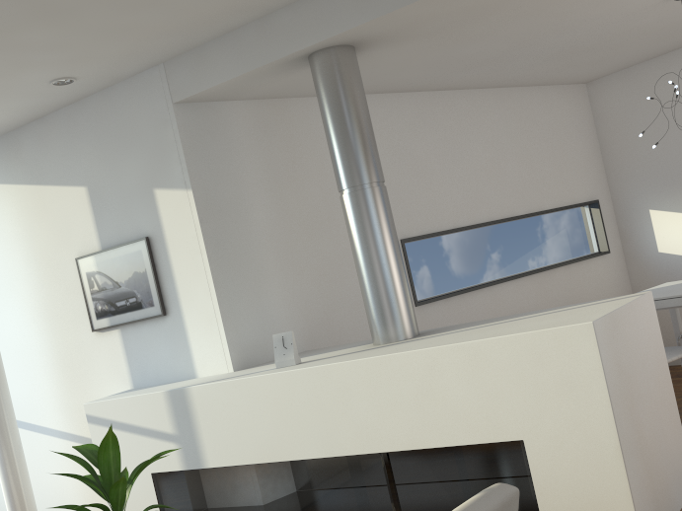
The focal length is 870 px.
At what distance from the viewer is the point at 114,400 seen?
440cm

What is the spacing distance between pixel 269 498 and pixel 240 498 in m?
0.18

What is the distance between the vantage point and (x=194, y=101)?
4431 millimetres

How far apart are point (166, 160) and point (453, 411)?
6.67 feet

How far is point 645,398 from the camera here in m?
3.24

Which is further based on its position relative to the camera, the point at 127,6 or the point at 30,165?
the point at 30,165

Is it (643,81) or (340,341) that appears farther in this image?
(643,81)

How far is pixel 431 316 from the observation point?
17.1 feet

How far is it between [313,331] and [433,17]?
5.80ft

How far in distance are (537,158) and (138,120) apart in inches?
112

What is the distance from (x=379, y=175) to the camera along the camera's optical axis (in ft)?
13.0

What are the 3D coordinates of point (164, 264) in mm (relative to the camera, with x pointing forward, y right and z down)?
(4536, -899, 49)

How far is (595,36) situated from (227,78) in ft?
7.12

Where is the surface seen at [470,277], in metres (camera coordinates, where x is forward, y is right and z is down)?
(5.59, 0.83, 0.14)

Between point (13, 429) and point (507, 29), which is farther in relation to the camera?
point (13, 429)

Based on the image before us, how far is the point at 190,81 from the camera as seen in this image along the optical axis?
169 inches

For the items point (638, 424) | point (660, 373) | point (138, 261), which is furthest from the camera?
point (138, 261)

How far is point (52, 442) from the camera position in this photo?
17.2ft

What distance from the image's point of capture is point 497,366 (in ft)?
10.4

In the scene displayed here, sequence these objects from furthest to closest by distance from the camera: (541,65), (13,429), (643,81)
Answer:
(643,81)
(541,65)
(13,429)

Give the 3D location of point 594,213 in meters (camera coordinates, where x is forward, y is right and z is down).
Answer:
(6.42, 1.89, -0.31)

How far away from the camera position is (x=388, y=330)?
12.9 feet

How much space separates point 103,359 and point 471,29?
2639 millimetres
